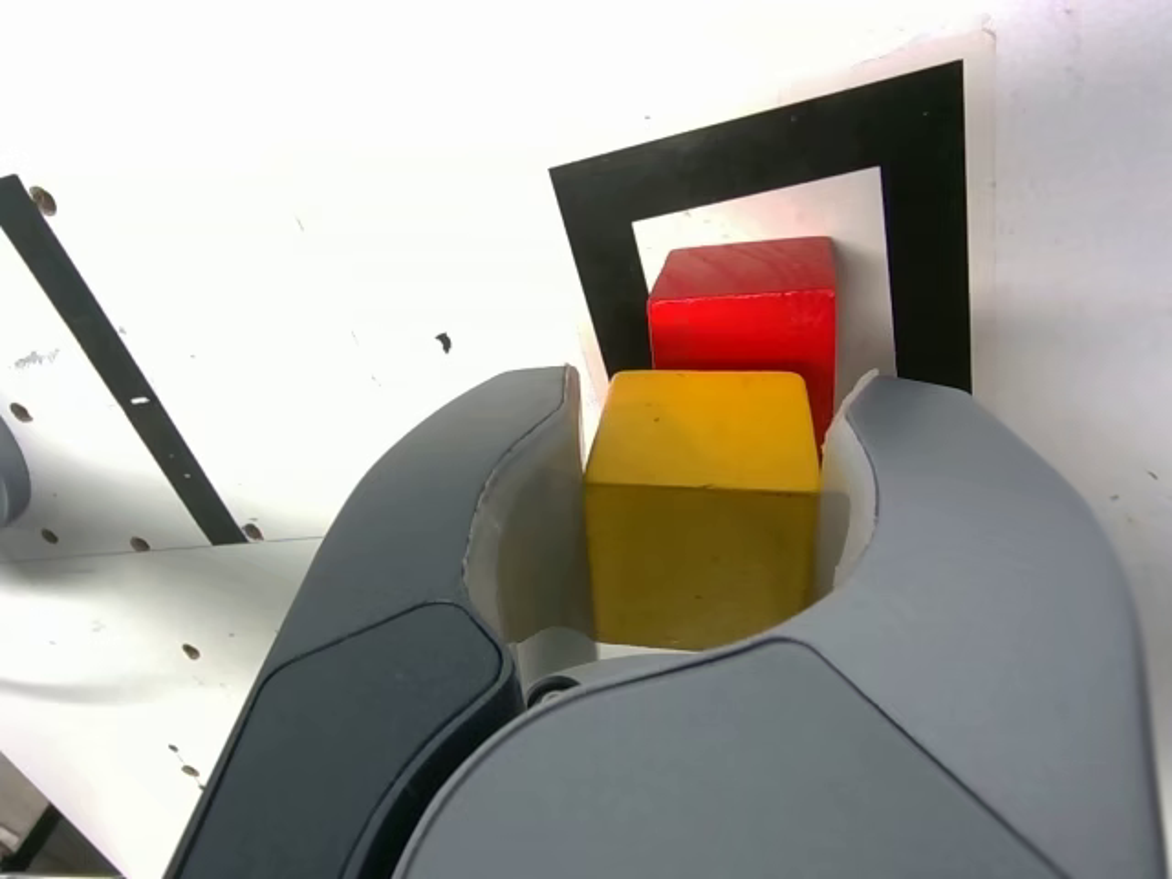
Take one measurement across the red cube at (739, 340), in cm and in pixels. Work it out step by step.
Physical span ≈ 4.0 cm
Edges: (651, 340), (837, 340)
Span in the image = 837 - 651 = 186 px
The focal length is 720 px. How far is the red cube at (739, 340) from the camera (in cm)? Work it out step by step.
Depth = focal length × physical span / span in the image = 720 × 4.0 / 186 = 15.5 cm
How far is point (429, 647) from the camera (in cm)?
7.1
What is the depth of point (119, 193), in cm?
22.1
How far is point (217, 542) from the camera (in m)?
0.298
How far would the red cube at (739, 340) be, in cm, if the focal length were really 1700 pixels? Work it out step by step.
Depth = focal length × physical span / span in the image = 1700 × 4.0 / 186 = 36.6 cm
